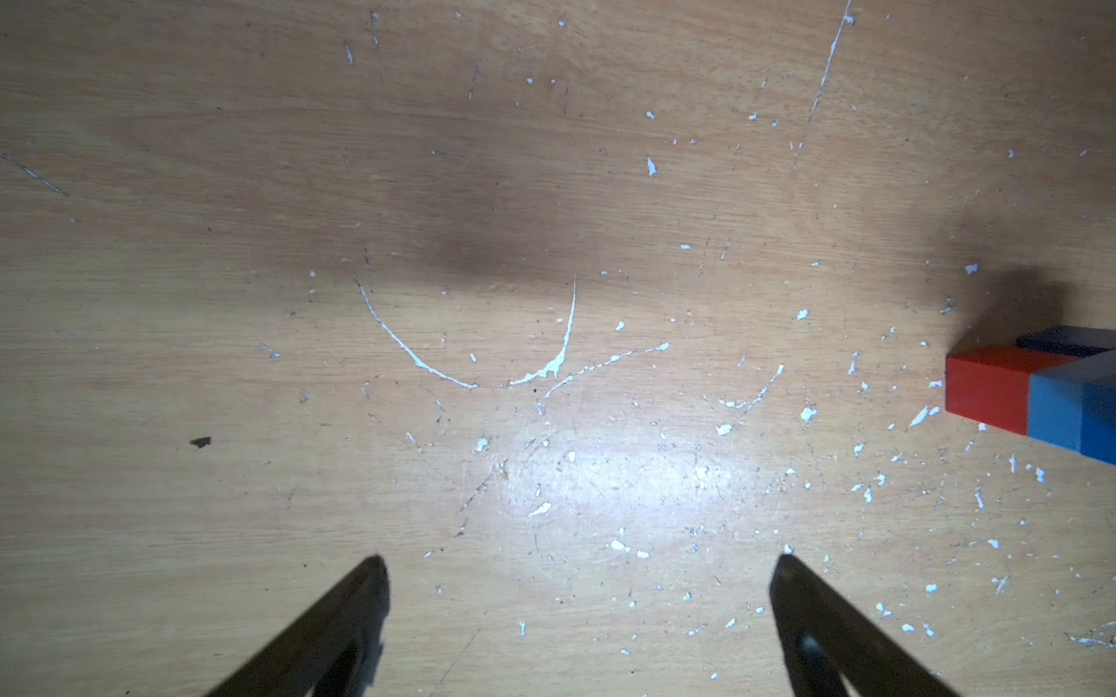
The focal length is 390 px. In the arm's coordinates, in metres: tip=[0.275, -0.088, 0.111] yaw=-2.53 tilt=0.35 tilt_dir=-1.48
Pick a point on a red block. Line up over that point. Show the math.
Red block: at (986, 373)
Where the gripper would land: (527, 419)
Offset right in the image ~ 0.248 m
Offset up in the image ~ 0.016 m
Image right, in the arm's axes = (cos(yaw), sin(yaw)) = (cos(-2.53), sin(-2.53)) = (-0.819, -0.574)
Image up, in the arm's axes = (-sin(yaw), cos(yaw)) = (0.574, -0.819)
Move = offset right * image right + offset up * image up = 0.248 * (-0.819, -0.574) + 0.016 * (0.574, -0.819) = (-0.194, -0.155) m
Goal = tip + move = (0.275, -0.088) + (-0.194, -0.155) = (0.081, -0.243) m
Distance to move = sqrt((-0.194)**2 + (-0.155)**2) = 0.248 m
Already lined up (within 0.02 m)? 0.248 >= 0.02, so no
